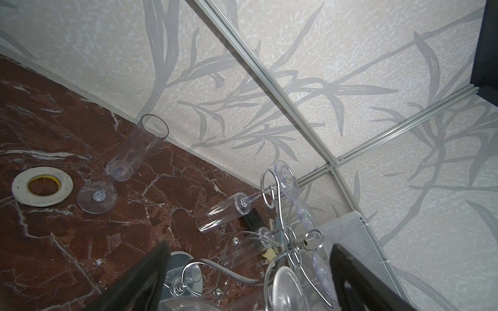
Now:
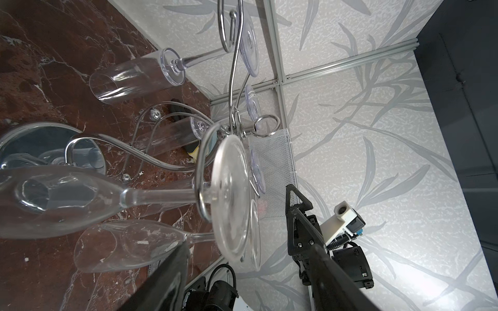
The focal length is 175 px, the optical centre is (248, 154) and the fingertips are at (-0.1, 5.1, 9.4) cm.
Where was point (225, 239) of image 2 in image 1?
out of view
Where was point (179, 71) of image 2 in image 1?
[246, 205]
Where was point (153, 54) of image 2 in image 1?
[232, 197]
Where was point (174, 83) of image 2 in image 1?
[243, 213]
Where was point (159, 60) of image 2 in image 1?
[234, 202]
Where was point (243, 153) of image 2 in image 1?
[294, 275]
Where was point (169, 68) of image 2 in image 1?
[240, 204]
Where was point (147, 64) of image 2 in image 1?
[228, 203]
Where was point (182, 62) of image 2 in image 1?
[248, 198]
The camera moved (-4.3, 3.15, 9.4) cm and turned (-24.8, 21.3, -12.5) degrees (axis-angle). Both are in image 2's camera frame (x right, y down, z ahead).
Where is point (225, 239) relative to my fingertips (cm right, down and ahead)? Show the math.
In image 1: out of view, so can't triangulate
Estimated depth ≈ 9.3 cm
Right of the camera ≈ -1.2 cm
Down from the camera ≈ 4.2 cm
From the fingertips = (right, down, depth) - fingertips = (-1.2, 4.2, 9.3) - (-0.1, 5.1, 9.4) = (-1.1, -0.9, -0.1) cm
Between the fingers? yes
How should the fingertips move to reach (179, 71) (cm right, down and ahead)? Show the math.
In image 1: (246, 205)
Lens distortion: small, but non-square pixels can throw off triangulation
Estimated depth ≈ 24.1 cm
Right of the camera ≈ -9.5 cm
Down from the camera ≈ -10.7 cm
From the fingertips = (right, down, depth) - fingertips = (-9.5, -10.7, 24.1) - (-0.1, 5.1, 9.4) = (-9.4, -15.8, 14.7) cm
Between the fingers? no
